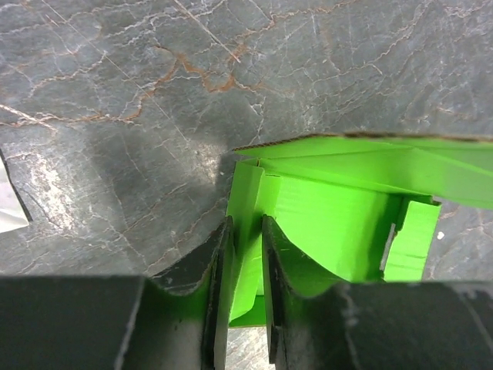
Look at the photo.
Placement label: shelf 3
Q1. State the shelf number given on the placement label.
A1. The label says shelf 3.

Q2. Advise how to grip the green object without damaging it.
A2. Pinch it gently to avoid crushing

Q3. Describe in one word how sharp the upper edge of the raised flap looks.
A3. Blurry

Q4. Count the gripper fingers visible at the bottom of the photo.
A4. Two fingers

Q5. What is the lateral distance, with direction, from the gripper tips to the paper box located at (x=331, y=223) in cm? No need to be exact.
A5. 5 centimeters right.

